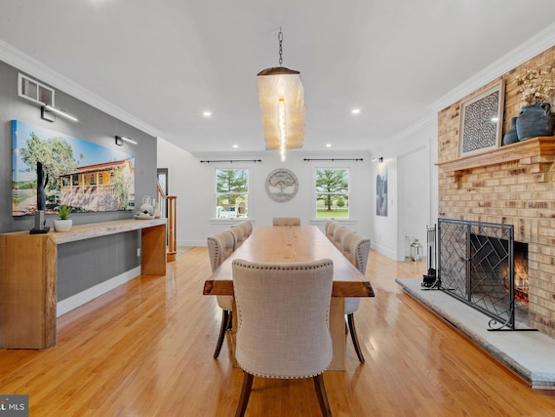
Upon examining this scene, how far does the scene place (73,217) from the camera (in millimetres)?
3394

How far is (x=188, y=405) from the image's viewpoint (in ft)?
5.84

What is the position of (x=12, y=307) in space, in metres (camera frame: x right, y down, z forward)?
(-2.12, 0.79, 2.42)

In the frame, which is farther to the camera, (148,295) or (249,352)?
(148,295)

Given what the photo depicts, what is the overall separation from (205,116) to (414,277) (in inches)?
154

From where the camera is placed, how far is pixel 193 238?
798 cm

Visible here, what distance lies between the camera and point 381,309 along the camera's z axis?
341cm

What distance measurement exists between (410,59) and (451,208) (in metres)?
1.92

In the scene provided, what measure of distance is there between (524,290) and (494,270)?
288 mm

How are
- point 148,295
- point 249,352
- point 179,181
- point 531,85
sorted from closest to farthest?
point 249,352
point 531,85
point 148,295
point 179,181

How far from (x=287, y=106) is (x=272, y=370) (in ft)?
6.33

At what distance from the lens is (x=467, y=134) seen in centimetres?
335

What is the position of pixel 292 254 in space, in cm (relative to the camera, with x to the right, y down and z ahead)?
(11, 35, 234)

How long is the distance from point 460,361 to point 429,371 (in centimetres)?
32

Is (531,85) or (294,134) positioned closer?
(531,85)

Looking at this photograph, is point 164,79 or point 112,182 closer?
point 164,79

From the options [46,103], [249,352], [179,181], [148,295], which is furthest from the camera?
[179,181]

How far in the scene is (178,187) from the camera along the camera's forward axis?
26.4 ft

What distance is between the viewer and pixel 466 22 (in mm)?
2141

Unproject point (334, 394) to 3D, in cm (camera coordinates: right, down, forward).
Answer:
(35, 115, 190)

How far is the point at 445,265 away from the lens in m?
3.85

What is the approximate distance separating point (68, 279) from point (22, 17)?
2.48 meters

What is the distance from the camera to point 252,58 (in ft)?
8.64
